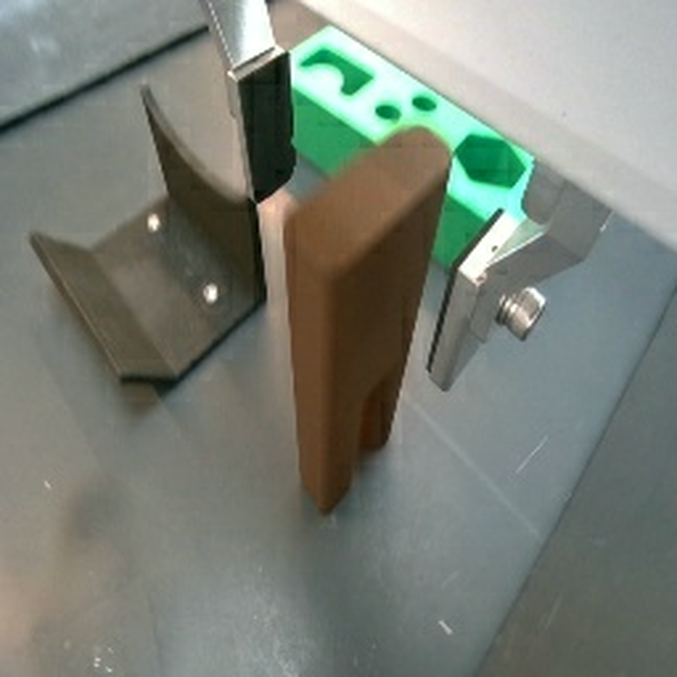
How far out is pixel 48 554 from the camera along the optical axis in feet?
0.723

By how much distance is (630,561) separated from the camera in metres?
0.188

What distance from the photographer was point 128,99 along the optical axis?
0.413 metres

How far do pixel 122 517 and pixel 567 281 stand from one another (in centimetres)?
32.9

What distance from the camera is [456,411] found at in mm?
264

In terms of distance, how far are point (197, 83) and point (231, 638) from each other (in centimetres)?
39.6

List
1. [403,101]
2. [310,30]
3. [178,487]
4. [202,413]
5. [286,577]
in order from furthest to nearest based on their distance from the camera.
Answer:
[310,30] > [403,101] > [202,413] > [178,487] > [286,577]

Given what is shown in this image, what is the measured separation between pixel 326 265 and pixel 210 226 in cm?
21.3

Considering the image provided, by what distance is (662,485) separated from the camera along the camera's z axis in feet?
0.674

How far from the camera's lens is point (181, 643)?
0.666ft

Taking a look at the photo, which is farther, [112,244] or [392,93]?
[392,93]

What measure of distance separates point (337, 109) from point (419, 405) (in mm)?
184

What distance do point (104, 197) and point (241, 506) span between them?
24.3cm

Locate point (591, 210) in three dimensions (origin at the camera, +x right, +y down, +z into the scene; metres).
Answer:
(0.054, -0.020, 0.085)

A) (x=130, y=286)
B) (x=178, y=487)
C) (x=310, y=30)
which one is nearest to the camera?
(x=178, y=487)

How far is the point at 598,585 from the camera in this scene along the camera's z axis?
7.46 inches

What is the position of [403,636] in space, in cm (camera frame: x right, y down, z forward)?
(3.7, 11.3, 20.7)

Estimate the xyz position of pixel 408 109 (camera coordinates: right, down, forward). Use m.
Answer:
(0.062, -0.136, 0.325)

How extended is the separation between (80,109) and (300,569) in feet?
1.296

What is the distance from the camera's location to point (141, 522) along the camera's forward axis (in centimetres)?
22.9

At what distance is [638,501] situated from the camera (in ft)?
0.678

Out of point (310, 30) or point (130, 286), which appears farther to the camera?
point (310, 30)
